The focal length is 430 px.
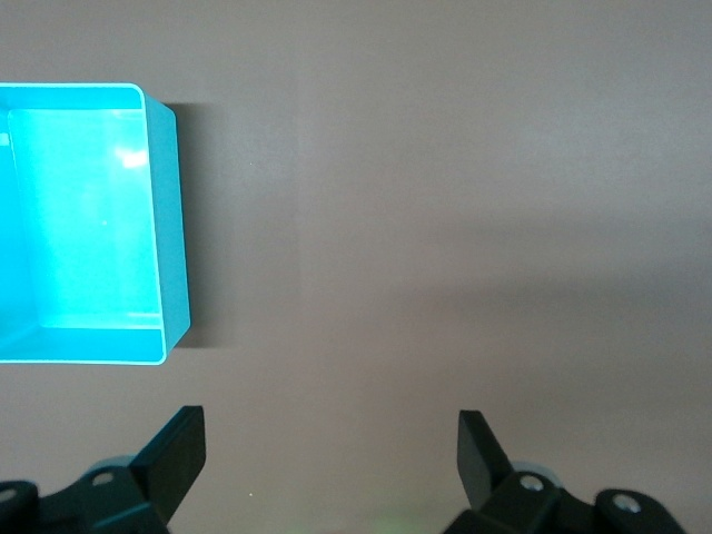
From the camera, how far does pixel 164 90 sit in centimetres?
55.7

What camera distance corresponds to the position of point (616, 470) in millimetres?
661

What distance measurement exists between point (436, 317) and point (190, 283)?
35.2 centimetres

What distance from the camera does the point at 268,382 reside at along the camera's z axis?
63.8 centimetres

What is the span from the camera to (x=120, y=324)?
0.623 metres

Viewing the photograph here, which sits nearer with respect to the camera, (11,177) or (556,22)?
(556,22)

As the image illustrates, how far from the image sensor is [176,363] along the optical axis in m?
0.635

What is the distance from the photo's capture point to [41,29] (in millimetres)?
544

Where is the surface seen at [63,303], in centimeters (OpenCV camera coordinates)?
(-42.8, 4.5, 61.9)

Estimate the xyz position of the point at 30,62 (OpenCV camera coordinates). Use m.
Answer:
(-0.424, -0.270, 0.552)

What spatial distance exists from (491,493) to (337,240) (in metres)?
0.496

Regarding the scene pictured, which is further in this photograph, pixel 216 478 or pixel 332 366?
pixel 216 478

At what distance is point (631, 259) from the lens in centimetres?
59.4

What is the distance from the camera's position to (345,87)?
1.815ft

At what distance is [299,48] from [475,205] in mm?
305

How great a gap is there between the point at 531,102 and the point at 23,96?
62.1 cm

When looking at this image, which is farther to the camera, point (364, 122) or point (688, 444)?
point (688, 444)

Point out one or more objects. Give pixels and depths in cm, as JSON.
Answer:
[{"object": "bin", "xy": [168, 223], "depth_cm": 54.5}]
